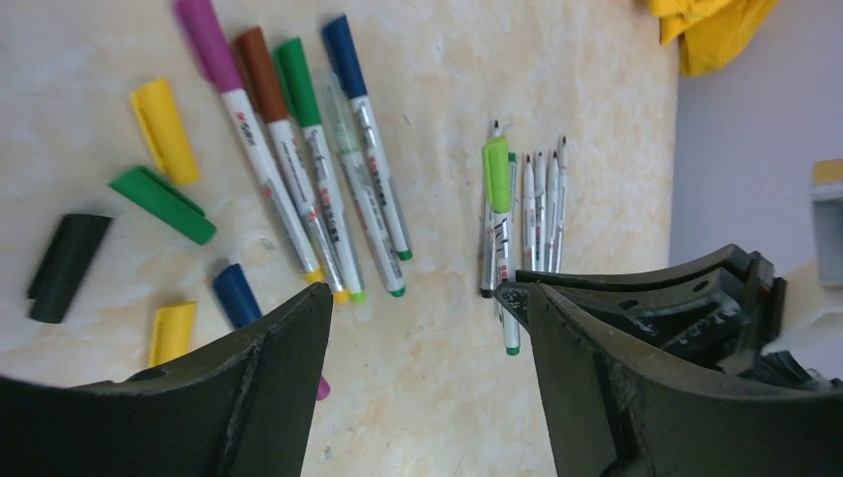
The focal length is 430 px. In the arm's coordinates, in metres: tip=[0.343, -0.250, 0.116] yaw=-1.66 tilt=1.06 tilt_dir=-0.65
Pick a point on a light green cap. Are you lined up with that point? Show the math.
Light green cap: pixel (496, 149)
Going straight down, the gripper lands at: (299, 271)
Gap right in the picture ≈ 0.083 m
Gap up in the picture ≈ 0.064 m
Picture right, in the arm's axes = (cos(yaw), sin(yaw)) = (cos(-1.66), sin(-1.66)) = (-0.089, -0.996)
Picture up, in the arm's axes = (-sin(yaw), cos(yaw)) = (0.996, -0.089)
Move = gap right × picture right + gap up × picture up = 0.083 × (-0.089, -0.996) + 0.064 × (0.996, -0.089) = (0.056, -0.088) m
Goal = tip + move = (0.343, -0.250) + (0.056, -0.088) = (0.399, -0.338) m
Distance to move = √(0.056² + (-0.088)²) = 0.104 m
Lined up (within 0.02 m)? 0.104 ≥ 0.02, so no
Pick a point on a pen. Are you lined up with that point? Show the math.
Pen: pixel (332, 99)
Going straight down, the gripper lands at: (299, 271)
Gap right in the picture ≈ 0.018 m
Gap up in the picture ≈ 0.089 m
Picture right, in the arm's axes = (cos(yaw), sin(yaw)) = (cos(-1.66), sin(-1.66)) = (-0.089, -0.996)
Picture up, in the arm's axes = (-sin(yaw), cos(yaw)) = (0.996, -0.089)
Move = gap right × picture right + gap up × picture up = 0.018 × (-0.089, -0.996) + 0.089 × (0.996, -0.089) = (0.087, -0.026) m
Goal = tip + move = (0.343, -0.250) + (0.087, -0.026) = (0.430, -0.276) m
Distance to move = √(0.087² + (-0.026)²) = 0.091 m
Lined up (within 0.02 m)? 0.091 ≥ 0.02, so no
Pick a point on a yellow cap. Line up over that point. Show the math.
Yellow cap: pixel (153, 103)
Going straight down, the gripper lands at: (299, 271)
Gap right in the picture ≈ -0.065 m
Gap up in the picture ≈ 0.072 m
Picture right, in the arm's axes = (cos(yaw), sin(yaw)) = (cos(-1.66), sin(-1.66)) = (-0.089, -0.996)
Picture up, in the arm's axes = (-sin(yaw), cos(yaw)) = (0.996, -0.089)
Move = gap right × picture right + gap up × picture up = -0.065 × (-0.089, -0.996) + 0.072 × (0.996, -0.089) = (0.077, 0.058) m
Goal = tip + move = (0.343, -0.250) + (0.077, 0.058) = (0.420, -0.192) m
Distance to move = √(0.077² + 0.058²) = 0.096 m
Lined up before the move (within 0.02 m)? 0.096 ≥ 0.02, so no
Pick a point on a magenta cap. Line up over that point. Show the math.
Magenta cap: pixel (212, 60)
Going straight down, the gripper lands at: (299, 271)
Gap right in the picture ≈ -0.043 m
Gap up in the picture ≈ 0.094 m
Picture right, in the arm's axes = (cos(yaw), sin(yaw)) = (cos(-1.66), sin(-1.66)) = (-0.089, -0.996)
Picture up, in the arm's axes = (-sin(yaw), cos(yaw)) = (0.996, -0.089)
Move = gap right × picture right + gap up × picture up = -0.043 × (-0.089, -0.996) + 0.094 × (0.996, -0.089) = (0.097, 0.034) m
Goal = tip + move = (0.343, -0.250) + (0.097, 0.034) = (0.440, -0.216) m
Distance to move = √(0.097² + 0.034²) = 0.103 m
Lined up before the move (within 0.02 m)? 0.103 ≥ 0.02, so no
